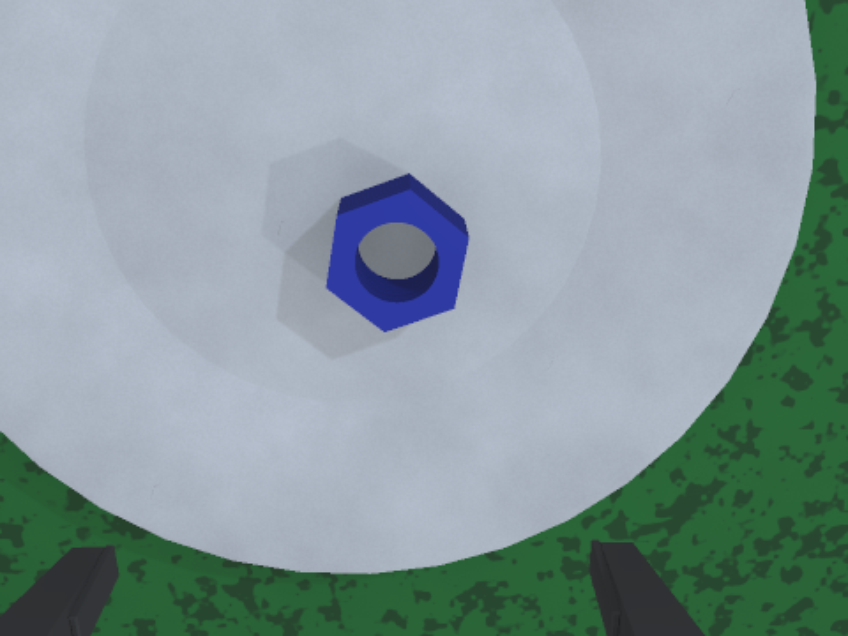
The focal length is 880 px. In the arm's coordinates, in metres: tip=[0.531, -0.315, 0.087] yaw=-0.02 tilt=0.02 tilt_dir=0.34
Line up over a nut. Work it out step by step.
Nut: pixel (387, 292)
Spot straight below the gripper: (379, 225)
Offset right in the image ≈ 0.002 m
Offset up in the image ≈ -0.018 m
Image right, in the arm's axes = (cos(yaw), sin(yaw)) = (cos(-0.02), sin(-0.02)) = (1.000, -0.020)
Image up, in the arm's axes = (-sin(yaw), cos(yaw)) = (0.020, 1.000)
Move = offset right * image right + offset up * image up = 0.002 * (1.000, -0.020) + (-0.018) * (0.020, 1.000) = (0.002, -0.018) m
Target = tip + move = (0.531, -0.315) + (0.002, -0.018) = (0.533, -0.333) m
Distance to move = sqrt(0.002^2 + (-0.018)^2) = 0.018 m
Lined up to begin with (within 0.02 m)? 0.018 < 0.02, so yes
